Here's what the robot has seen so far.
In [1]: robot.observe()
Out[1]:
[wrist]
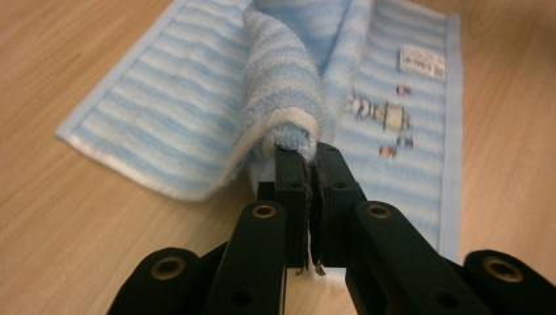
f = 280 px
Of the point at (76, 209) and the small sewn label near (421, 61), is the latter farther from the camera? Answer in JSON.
{"estimate": true}
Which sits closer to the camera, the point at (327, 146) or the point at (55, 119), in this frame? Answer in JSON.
{"estimate": "point at (327, 146)"}
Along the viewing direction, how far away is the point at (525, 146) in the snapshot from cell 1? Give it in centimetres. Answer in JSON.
{"estimate_cm": 21.9}
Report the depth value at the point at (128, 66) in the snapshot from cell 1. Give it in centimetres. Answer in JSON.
{"estimate_cm": 24.7}
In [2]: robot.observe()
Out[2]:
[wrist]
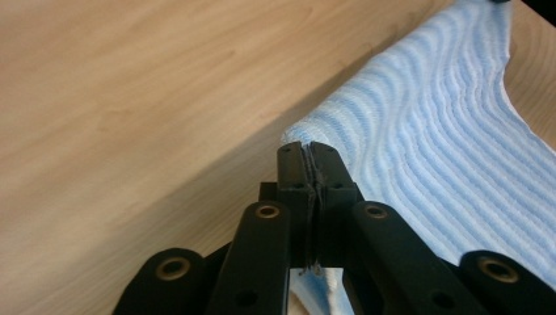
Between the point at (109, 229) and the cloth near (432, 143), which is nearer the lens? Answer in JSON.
{"estimate": "point at (109, 229)"}
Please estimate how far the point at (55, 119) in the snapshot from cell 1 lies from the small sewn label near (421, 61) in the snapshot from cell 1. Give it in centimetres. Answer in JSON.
{"estimate_cm": 31.2}
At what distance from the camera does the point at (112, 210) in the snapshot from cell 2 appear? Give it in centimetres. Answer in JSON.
{"estimate_cm": 16.2}
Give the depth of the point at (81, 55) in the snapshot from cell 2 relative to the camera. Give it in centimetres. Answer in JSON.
{"estimate_cm": 19.7}
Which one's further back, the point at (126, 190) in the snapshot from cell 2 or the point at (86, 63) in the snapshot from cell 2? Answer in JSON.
{"estimate": "point at (86, 63) in the snapshot from cell 2"}
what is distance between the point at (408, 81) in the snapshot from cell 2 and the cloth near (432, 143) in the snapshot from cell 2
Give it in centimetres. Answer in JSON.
{"estimate_cm": 5.7}
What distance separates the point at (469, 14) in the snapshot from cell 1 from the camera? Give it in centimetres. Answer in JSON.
{"estimate_cm": 27.6}
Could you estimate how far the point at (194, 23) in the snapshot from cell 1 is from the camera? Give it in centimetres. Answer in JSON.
{"estimate_cm": 26.6}
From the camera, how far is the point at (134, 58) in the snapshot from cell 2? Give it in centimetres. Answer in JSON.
{"estimate_cm": 20.6}
